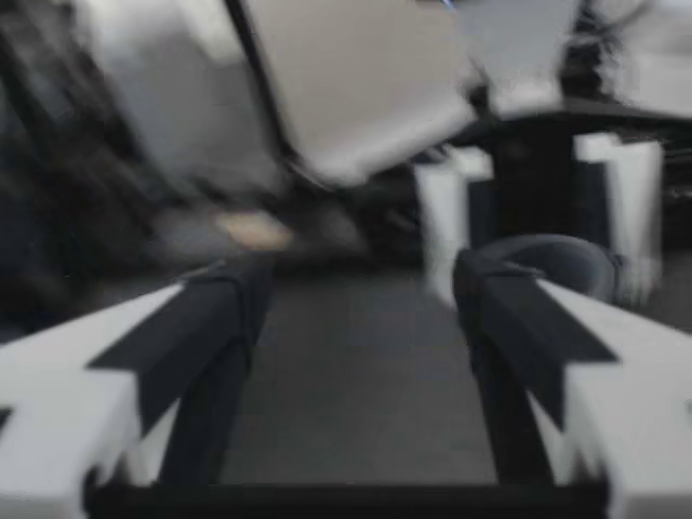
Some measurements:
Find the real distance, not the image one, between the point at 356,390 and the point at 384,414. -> 3.9 cm
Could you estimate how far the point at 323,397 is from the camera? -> 53.0 cm
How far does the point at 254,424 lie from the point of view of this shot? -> 52.3 cm
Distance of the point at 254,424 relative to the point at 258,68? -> 44.6 cm
